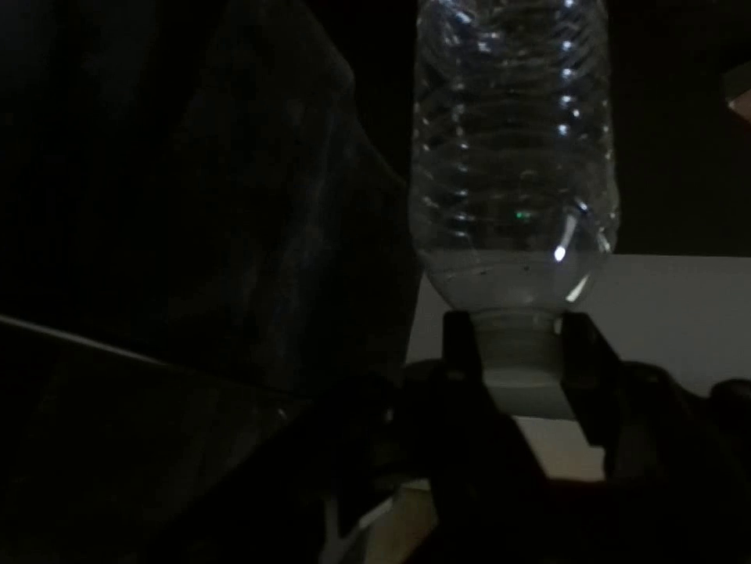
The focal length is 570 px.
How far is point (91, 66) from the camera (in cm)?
23.8
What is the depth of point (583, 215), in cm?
15.8
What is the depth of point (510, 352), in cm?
15.6
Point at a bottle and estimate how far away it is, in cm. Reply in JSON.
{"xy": [512, 189], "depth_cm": 15.7}
